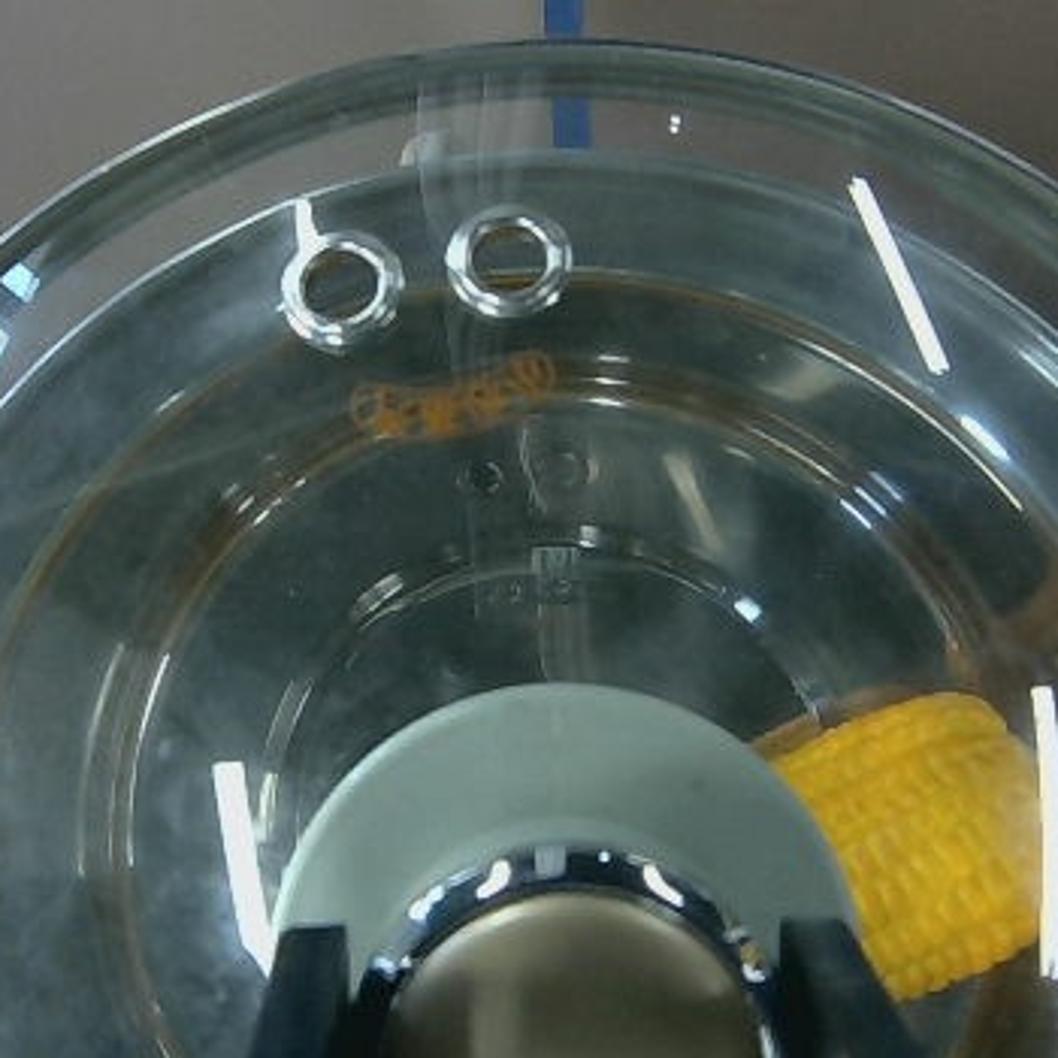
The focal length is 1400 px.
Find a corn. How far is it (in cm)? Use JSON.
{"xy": [923, 793], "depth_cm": 23.0}
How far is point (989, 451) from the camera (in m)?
0.226
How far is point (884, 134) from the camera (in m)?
0.227
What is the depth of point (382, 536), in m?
0.242
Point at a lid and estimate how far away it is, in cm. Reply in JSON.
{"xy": [702, 385], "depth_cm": 23.6}
